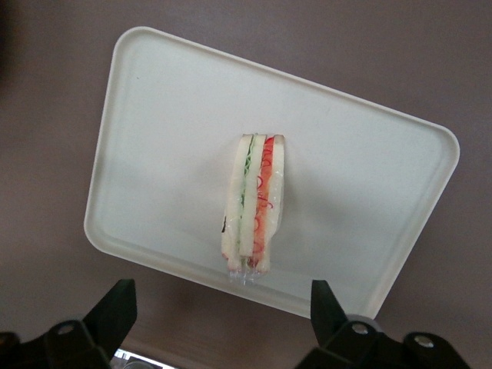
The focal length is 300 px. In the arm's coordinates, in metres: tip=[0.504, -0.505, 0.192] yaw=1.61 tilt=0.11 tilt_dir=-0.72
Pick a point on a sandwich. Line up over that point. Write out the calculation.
Sandwich: pixel (255, 200)
Spot straight below the gripper: (243, 215)
Gap right in the picture ~ 0.010 m
Gap up in the picture ~ 0.012 m
Picture right, in the arm's axes = (cos(yaw), sin(yaw)) = (cos(1.61), sin(1.61)) = (-0.039, 0.999)
Picture up, in the arm's axes = (-sin(yaw), cos(yaw)) = (-0.999, -0.039)
Move = gap right * picture right + gap up * picture up = 0.010 * (-0.039, 0.999) + 0.012 * (-0.999, -0.039) = (-0.012, 0.010) m
Target = tip + move = (0.504, -0.505) + (-0.012, 0.010) = (0.492, -0.495) m
Length of the move = sqrt((-0.012)**2 + 0.010**2) = 0.016 m
Lined up before moving (within 0.02 m)? 0.016 < 0.02, so yes
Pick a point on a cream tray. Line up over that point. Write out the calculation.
Cream tray: pixel (154, 154)
Spot straight below the gripper: (243, 215)
Gap right in the picture ~ -0.109 m
Gap up in the picture ~ 0.046 m
Picture right, in the arm's axes = (cos(yaw), sin(yaw)) = (cos(1.61), sin(1.61)) = (-0.039, 0.999)
Picture up, in the arm's axes = (-sin(yaw), cos(yaw)) = (-0.999, -0.039)
Move = gap right * picture right + gap up * picture up = -0.109 * (-0.039, 0.999) + 0.046 * (-0.999, -0.039) = (-0.042, -0.111) m
Target = tip + move = (0.504, -0.505) + (-0.042, -0.111) = (0.462, -0.616) m
Length of the move = sqrt((-0.042)**2 + (-0.111)**2) = 0.119 m
Lined up before moving (within 0.02 m)? 0.119 >= 0.02, so no
